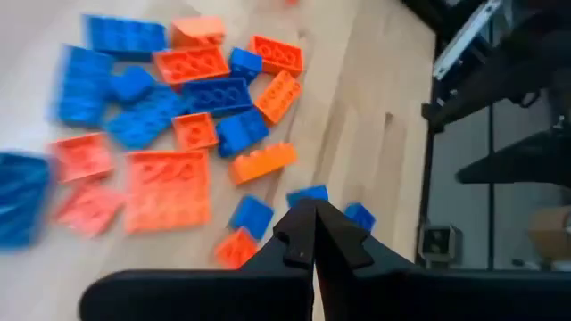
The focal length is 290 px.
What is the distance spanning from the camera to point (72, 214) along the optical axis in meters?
0.219

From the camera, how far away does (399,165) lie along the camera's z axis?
42.5cm

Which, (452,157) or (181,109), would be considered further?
(452,157)

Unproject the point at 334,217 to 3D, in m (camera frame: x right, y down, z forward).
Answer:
(0.014, 0.016, 0.086)

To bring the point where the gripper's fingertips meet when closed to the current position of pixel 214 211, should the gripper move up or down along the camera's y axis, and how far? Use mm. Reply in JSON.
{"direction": "down", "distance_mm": 28}

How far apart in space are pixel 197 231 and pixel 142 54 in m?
0.172

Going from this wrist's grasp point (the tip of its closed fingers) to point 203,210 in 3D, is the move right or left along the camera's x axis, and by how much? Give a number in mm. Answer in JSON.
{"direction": "left", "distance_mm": 85}

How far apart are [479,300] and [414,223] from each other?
41.2 centimetres

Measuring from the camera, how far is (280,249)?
6.6 cm

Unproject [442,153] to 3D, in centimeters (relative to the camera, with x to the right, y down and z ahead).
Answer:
(26.3, -1.6, 48.7)

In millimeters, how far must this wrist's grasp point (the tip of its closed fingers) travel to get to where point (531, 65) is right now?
157

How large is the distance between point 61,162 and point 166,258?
0.111 m

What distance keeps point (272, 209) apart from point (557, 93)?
0.753 ft

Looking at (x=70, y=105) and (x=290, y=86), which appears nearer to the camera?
(x=70, y=105)

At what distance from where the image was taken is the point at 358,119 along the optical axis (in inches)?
16.01

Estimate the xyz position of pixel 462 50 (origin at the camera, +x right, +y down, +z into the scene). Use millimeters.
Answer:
(324, -209, 530)

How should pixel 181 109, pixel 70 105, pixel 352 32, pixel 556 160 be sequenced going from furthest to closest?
pixel 352 32 > pixel 181 109 > pixel 70 105 > pixel 556 160

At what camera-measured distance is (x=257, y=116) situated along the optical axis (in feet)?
1.004

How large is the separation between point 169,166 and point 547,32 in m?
0.270

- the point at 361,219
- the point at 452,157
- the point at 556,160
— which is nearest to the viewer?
the point at 556,160

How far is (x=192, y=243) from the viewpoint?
0.262m

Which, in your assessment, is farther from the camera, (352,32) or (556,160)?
(352,32)

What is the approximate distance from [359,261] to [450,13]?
0.649 meters

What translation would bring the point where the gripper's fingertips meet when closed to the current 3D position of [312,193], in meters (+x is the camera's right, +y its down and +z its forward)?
(0.016, 0.013, 0.190)

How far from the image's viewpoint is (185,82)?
0.893 ft

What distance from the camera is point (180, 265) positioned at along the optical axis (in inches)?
9.95

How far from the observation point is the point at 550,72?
0.160 metres
